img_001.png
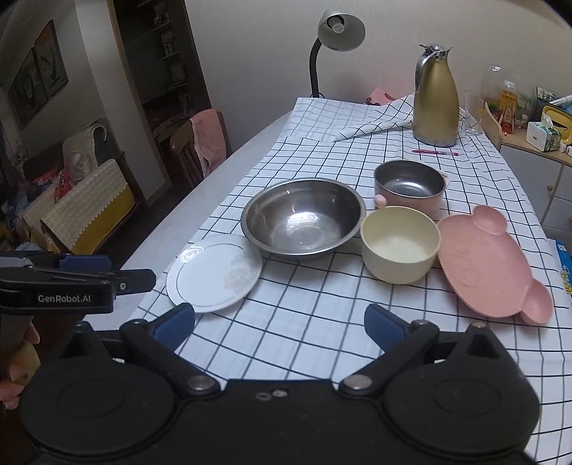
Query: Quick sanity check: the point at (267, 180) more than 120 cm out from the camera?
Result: No
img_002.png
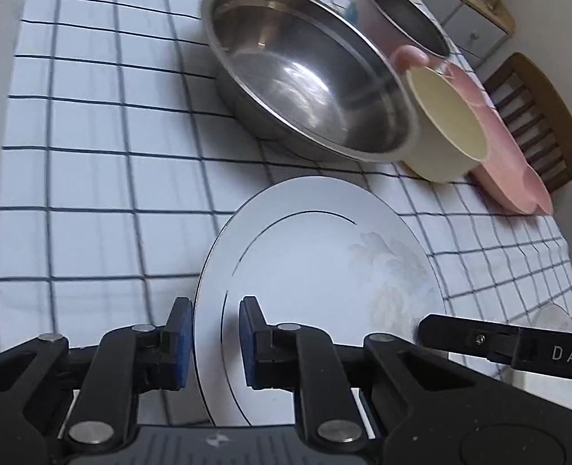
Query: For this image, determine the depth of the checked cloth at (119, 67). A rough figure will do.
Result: 25 cm
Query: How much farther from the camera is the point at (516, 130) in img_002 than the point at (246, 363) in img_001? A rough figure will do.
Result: 85 cm
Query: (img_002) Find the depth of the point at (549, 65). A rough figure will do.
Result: 102 cm
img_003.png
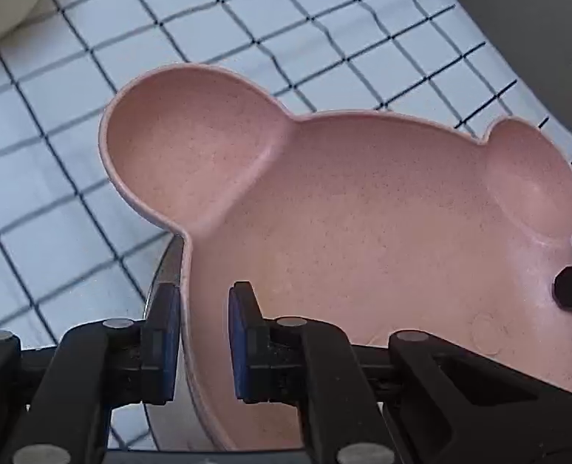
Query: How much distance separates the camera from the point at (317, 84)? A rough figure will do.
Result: 32 cm
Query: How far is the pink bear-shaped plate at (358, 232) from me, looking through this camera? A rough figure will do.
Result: 21 cm
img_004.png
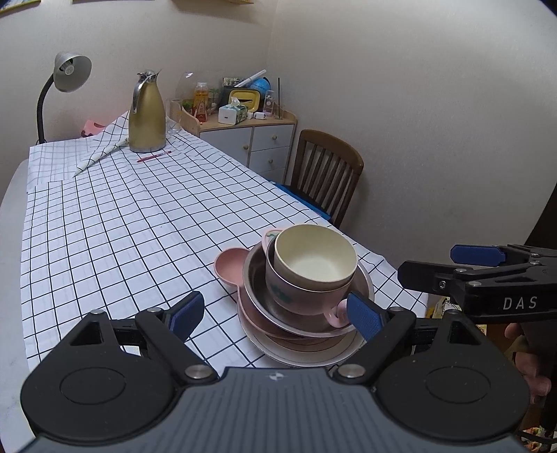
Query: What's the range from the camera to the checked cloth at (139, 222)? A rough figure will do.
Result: 49 cm
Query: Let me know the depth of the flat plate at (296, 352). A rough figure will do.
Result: 31 cm
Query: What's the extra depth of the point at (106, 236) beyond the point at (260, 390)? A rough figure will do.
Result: 39 cm
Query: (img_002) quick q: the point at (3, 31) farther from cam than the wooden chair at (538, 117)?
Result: No
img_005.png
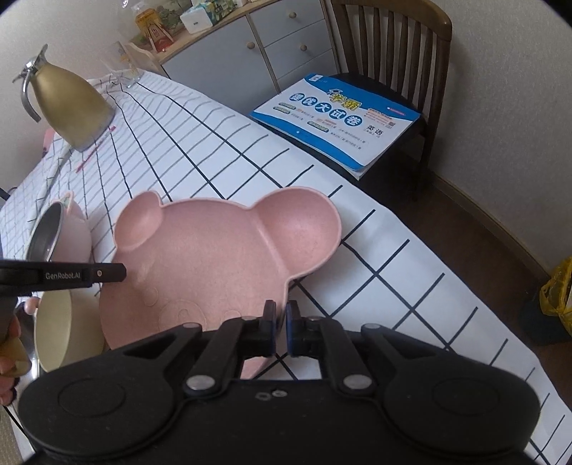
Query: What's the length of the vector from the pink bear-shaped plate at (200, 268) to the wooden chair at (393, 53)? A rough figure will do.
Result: 81 cm
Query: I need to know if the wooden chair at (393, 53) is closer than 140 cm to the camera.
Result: Yes
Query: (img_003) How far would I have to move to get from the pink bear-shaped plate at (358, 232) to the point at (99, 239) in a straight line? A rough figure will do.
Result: 12 cm
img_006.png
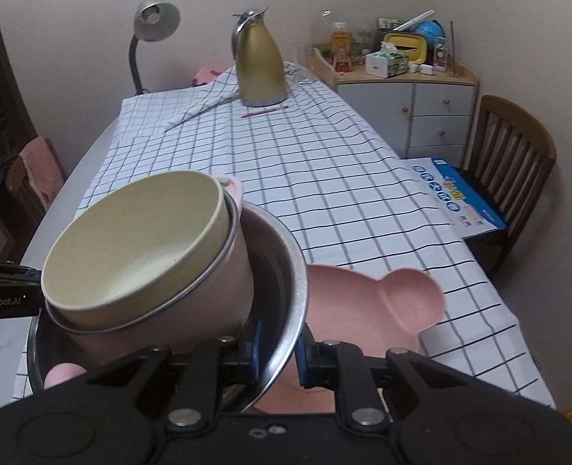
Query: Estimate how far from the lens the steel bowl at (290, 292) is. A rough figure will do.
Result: 13 cm
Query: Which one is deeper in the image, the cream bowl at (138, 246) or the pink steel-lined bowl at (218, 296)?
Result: The cream bowl
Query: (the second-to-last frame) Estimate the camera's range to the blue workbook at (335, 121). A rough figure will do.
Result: 64 cm
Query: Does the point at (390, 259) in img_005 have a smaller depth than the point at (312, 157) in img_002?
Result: Yes
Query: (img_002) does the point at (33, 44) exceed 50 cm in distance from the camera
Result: No
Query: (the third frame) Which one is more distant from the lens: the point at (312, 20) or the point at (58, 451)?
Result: The point at (312, 20)
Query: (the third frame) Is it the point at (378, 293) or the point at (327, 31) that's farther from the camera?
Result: The point at (327, 31)
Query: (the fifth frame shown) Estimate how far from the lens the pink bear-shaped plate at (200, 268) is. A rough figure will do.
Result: 19 cm
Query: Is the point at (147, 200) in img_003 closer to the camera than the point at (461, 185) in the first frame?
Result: Yes
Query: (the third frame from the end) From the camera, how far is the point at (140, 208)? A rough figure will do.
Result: 53 cm
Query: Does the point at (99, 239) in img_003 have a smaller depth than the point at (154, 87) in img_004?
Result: Yes
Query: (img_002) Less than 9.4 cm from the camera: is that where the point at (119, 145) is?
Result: No
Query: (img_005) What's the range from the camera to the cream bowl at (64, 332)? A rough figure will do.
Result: 20 cm
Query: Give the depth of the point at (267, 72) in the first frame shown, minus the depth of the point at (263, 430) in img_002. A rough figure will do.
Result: 94 cm
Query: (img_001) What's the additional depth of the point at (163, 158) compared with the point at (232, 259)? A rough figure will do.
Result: 173 cm
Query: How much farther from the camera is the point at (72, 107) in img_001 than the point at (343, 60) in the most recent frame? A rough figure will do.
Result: 57 cm
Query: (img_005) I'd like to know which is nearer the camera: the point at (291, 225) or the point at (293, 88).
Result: The point at (291, 225)
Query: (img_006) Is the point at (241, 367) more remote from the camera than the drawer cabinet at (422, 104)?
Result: No
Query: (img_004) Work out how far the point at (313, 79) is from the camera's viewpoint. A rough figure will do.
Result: 115 cm
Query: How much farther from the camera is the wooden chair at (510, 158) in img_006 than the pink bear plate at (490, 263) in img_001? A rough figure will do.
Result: 54 cm
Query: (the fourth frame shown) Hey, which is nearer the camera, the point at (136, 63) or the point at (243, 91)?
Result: The point at (136, 63)
